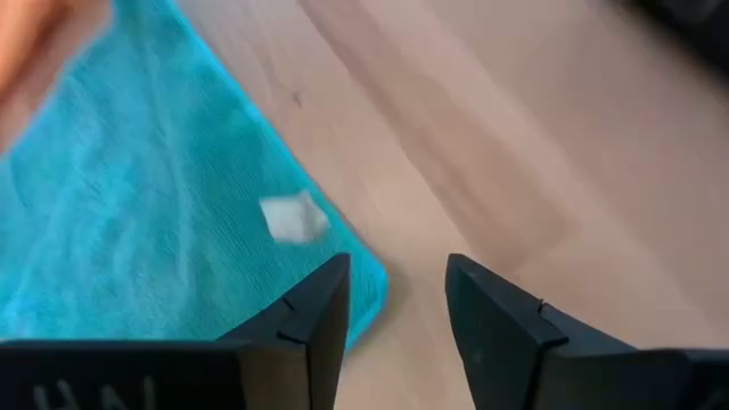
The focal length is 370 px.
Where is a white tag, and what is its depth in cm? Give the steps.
Location: (294, 216)
Edges: (290, 196), (299, 244)
Span in pixels = sqrt((299 - 290)^2 + (244 - 196)^2) = 49 px
True span ≈ 2.5 cm
Depth = focal length * true span / span in pixels = 370 * 2.5 / 49 = 18.9 cm
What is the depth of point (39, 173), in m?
0.288
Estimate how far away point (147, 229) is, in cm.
22.8
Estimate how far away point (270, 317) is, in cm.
6.7
